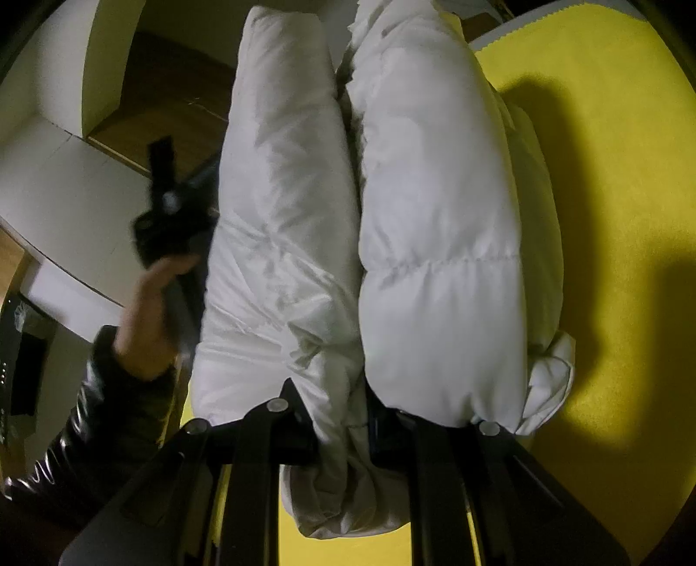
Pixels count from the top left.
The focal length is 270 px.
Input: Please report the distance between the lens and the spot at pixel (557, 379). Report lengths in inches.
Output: 2.6in.
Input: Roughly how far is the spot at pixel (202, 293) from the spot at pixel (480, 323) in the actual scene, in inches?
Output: 9.5in.
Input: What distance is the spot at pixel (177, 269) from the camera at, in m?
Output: 0.222m.
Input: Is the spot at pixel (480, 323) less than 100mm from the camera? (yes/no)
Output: Yes.
